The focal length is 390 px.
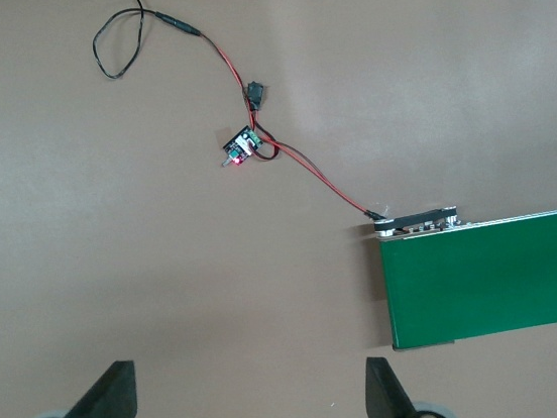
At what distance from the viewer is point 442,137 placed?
0.574 meters

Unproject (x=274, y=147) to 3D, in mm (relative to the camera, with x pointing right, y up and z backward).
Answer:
(-5, 89, -573)

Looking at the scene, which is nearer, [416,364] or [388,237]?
[388,237]

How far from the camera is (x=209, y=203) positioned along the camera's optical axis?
22.75 inches

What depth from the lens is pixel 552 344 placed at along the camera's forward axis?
591 mm

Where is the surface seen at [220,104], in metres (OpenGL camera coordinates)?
(-0.084, 0.151, -0.570)

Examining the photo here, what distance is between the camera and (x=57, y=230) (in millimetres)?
578

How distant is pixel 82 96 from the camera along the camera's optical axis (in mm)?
568

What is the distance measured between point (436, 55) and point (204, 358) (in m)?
0.566

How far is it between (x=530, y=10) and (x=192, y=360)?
71.4 cm

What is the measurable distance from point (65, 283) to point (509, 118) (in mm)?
704

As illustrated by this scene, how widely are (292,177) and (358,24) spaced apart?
237 millimetres

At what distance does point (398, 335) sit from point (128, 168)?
448 millimetres

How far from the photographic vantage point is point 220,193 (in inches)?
22.72

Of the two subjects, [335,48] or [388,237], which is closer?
[388,237]

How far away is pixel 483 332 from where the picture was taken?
1.696 feet

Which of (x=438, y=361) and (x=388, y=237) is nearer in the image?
(x=388, y=237)

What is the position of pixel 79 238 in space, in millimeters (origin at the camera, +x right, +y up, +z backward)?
(-298, -45, -579)

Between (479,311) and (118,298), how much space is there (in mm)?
515

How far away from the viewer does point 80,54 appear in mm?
564

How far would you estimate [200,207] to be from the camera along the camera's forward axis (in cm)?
57.8
